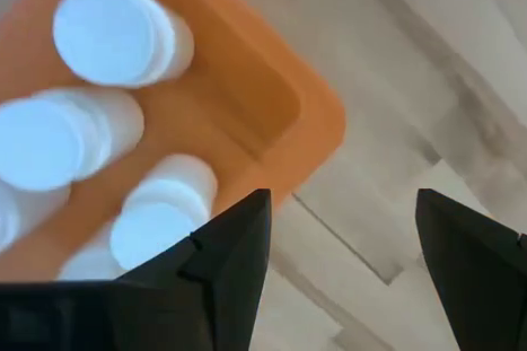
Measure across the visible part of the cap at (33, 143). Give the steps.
Actual span ≈ 3.6 cm
Opposite edges: (11, 183), (57, 101)
Apparent span = √((57 - 11)² + (183 - 101)²) = 94 px
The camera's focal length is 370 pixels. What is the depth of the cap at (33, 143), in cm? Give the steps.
Depth = focal length · actual span / apparent span = 370 · 3.6 / 94 = 14.2 cm
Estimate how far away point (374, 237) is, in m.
0.248
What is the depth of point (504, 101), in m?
0.241
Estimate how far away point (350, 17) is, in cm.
21.6
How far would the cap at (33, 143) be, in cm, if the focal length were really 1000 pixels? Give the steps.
Depth = focal length · actual span / apparent span = 1000 · 3.6 / 94 = 38.3 cm
